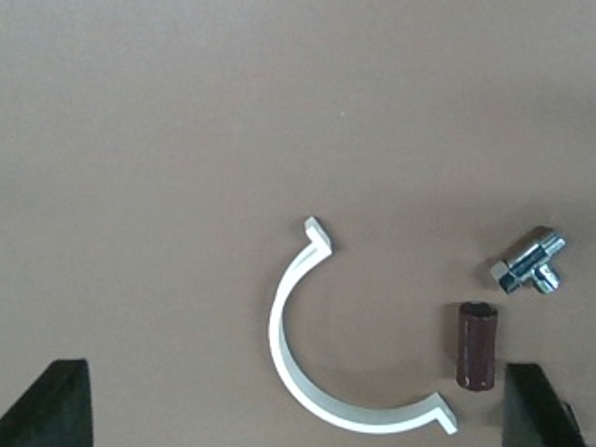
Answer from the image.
the metal fitting located at column 526, row 265 depth value = 524 mm
jaw tip to the white C-shaped clip distance = 421 mm
lateral gap to the metal fitting located at column 526, row 265 = 148 mm to the right
